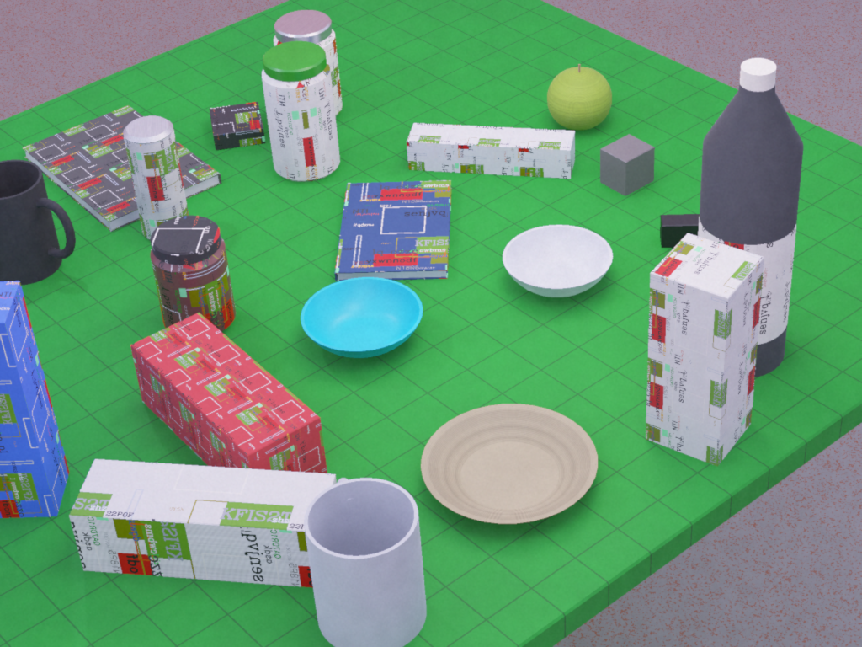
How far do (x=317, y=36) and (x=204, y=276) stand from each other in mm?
427

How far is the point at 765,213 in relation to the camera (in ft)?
4.798

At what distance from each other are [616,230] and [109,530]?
0.673 m

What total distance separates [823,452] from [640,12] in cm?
143.1

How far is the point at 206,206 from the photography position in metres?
1.868

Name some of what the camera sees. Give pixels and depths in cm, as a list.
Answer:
- plate [509,463]: 149.5 cm
- jar [192,271]: 161.7 cm

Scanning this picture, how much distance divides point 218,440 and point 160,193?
0.401 metres

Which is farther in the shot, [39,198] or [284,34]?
[284,34]

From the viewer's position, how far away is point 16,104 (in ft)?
11.216

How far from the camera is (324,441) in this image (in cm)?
154.1

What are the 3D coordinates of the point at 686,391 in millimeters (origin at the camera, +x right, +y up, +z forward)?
(224, -59, 1453)

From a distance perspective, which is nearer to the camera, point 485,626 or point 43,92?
point 485,626

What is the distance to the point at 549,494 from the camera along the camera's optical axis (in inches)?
57.50

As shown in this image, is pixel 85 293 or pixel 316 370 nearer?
pixel 316 370

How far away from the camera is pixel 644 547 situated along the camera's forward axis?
1.409 metres

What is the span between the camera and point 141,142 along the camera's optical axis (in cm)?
173.4

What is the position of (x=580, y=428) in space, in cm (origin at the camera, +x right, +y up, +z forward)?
(13.6, -9.5, 150.3)

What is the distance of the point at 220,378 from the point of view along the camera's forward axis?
1509 mm
